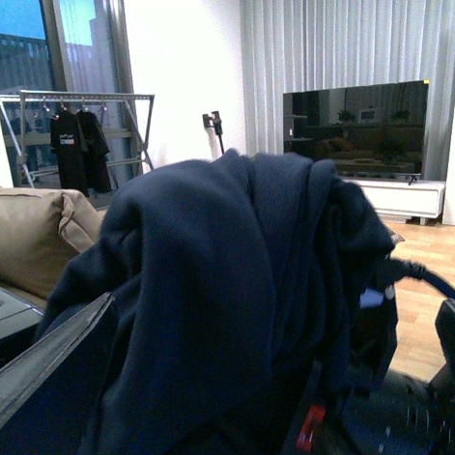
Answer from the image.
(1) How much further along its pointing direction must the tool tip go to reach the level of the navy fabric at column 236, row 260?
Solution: 32 millimeters
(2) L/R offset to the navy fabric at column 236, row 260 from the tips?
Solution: Left: 11 millimeters
